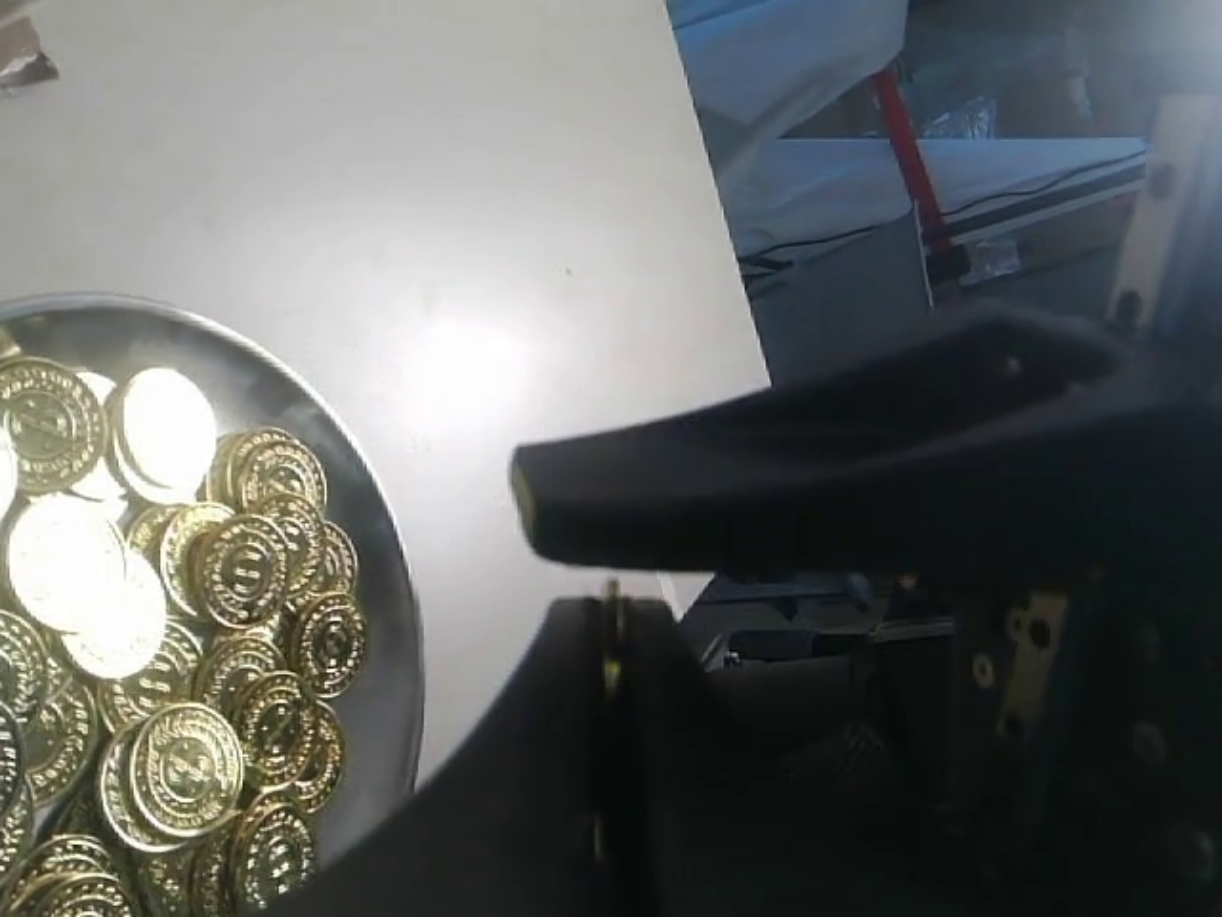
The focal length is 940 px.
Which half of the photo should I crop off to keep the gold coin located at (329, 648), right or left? right
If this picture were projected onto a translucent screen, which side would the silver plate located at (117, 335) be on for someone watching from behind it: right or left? right
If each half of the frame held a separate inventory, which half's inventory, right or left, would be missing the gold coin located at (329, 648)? right
